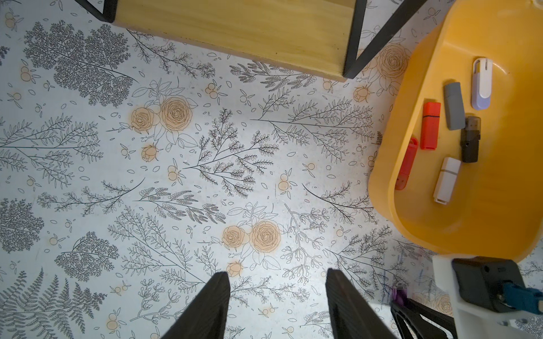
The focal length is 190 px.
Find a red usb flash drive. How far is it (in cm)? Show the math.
Location: (432, 107)
Opposite edges: (428, 149), (432, 102)
Size in the image = sqrt((432 - 428)^2 + (149 - 102)^2) = 47 px
Real size ≈ 5.5 cm
Distance from the camera = focal length * real size / size in the image = 190 * 5.5 / 47 = 22.2 cm
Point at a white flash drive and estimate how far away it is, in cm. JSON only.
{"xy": [451, 164], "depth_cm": 23.9}
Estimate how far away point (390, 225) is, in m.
0.25
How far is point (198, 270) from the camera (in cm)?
24.0
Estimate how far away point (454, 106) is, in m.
0.24
